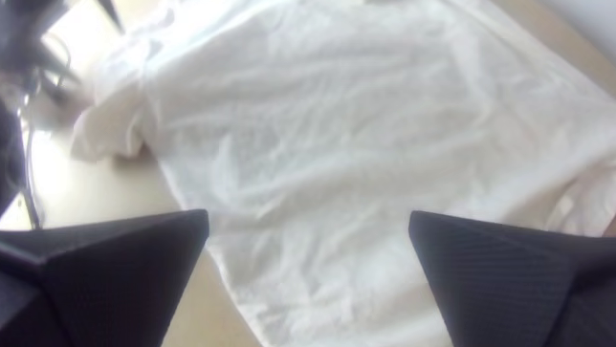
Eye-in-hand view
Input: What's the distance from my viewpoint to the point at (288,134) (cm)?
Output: The depth of the point at (288,134) is 32.5 centimeters.
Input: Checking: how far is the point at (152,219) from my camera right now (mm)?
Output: From the viewpoint of this photo, the point at (152,219) is 80 millimeters away.
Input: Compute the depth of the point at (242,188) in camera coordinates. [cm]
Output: Along the camera's viewing axis, the point at (242,188) is 30.7 centimeters out.
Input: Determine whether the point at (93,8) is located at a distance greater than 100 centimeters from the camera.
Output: no
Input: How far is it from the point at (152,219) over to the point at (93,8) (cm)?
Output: The estimated distance from the point at (93,8) to the point at (152,219) is 63.7 centimeters.
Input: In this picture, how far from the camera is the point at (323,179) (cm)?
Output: In camera coordinates, the point at (323,179) has a depth of 30.4 centimeters.
